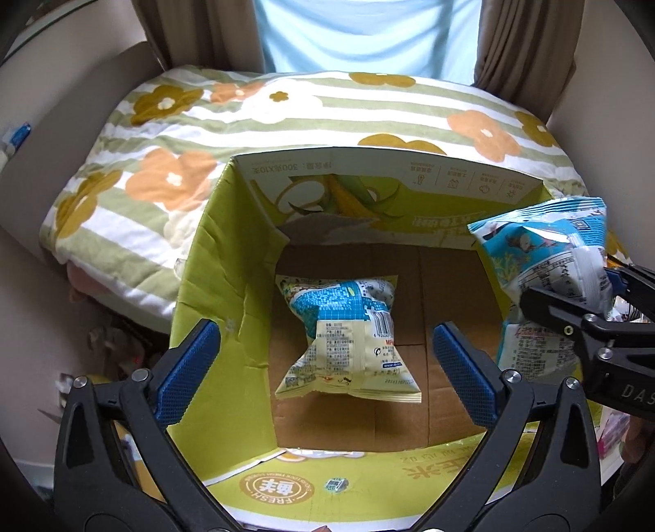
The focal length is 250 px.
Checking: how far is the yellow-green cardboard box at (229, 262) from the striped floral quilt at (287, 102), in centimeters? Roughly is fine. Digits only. 70
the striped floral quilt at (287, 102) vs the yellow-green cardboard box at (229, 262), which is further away striped floral quilt
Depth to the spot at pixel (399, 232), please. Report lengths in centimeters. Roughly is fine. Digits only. 24
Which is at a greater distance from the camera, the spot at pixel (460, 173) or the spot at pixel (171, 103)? spot at pixel (171, 103)
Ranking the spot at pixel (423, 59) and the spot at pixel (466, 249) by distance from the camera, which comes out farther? spot at pixel (423, 59)
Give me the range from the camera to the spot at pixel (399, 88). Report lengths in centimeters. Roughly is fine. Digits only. 72
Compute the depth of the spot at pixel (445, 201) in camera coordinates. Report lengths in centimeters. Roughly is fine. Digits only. 20
